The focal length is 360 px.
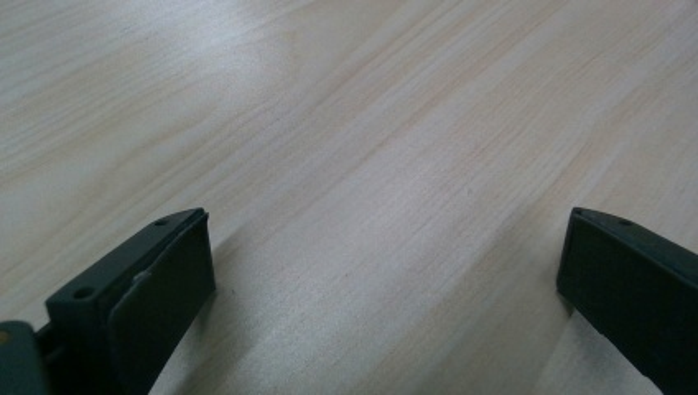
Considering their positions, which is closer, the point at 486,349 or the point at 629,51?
the point at 486,349

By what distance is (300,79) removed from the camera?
0.135 m

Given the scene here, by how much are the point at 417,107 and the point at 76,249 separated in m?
0.118

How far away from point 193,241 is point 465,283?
0.242ft

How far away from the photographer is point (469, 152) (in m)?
0.121

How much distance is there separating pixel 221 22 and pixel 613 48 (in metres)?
0.160

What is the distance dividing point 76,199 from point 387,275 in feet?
0.329

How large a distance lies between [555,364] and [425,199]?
57 mm

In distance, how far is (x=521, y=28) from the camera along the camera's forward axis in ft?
0.482

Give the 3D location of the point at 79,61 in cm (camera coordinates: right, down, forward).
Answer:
(-10.5, -5.3, 13.8)

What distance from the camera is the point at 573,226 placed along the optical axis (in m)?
0.083

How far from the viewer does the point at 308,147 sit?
0.401 ft

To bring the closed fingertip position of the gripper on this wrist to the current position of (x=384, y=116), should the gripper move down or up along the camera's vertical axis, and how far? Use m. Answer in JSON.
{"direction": "up", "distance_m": 0.037}

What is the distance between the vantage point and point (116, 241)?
0.349ft

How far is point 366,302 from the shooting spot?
100 millimetres

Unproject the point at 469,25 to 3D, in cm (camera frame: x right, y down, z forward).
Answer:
(5.0, -7.2, 14.8)

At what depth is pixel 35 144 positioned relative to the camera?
0.121 meters

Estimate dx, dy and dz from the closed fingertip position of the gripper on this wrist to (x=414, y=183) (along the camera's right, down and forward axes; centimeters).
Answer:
(1.2, -1.2, 0.3)

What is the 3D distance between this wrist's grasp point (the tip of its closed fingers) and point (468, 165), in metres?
0.036

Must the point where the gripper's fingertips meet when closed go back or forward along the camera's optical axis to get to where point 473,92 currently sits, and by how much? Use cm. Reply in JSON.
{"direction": "forward", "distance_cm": 1.9}

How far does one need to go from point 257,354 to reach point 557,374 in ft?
0.260

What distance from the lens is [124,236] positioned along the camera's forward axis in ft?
0.352

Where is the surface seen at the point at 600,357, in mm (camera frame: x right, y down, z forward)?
(67, 43, 95)

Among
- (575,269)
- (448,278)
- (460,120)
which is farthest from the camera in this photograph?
(460,120)

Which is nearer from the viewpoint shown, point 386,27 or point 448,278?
point 448,278

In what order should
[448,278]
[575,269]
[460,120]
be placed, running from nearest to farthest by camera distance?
[575,269] < [448,278] < [460,120]
